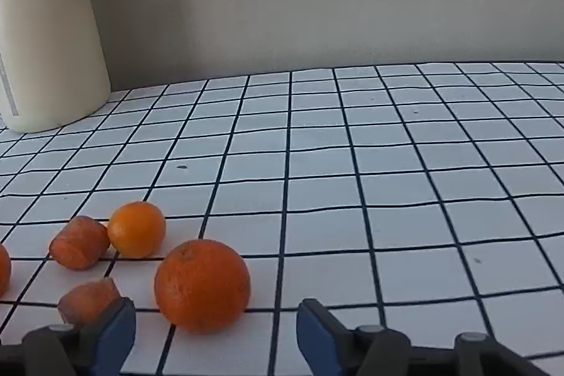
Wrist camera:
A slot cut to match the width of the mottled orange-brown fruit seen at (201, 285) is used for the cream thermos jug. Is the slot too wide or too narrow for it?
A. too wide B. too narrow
B
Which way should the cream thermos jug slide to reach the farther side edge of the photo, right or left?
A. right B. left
A
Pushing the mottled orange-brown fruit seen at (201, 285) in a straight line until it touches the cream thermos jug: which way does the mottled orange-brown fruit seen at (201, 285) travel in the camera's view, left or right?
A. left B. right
A
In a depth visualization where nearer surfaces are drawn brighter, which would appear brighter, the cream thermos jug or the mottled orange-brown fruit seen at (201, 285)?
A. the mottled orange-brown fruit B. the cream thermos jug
A
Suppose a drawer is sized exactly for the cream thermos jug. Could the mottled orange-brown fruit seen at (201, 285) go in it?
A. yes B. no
A
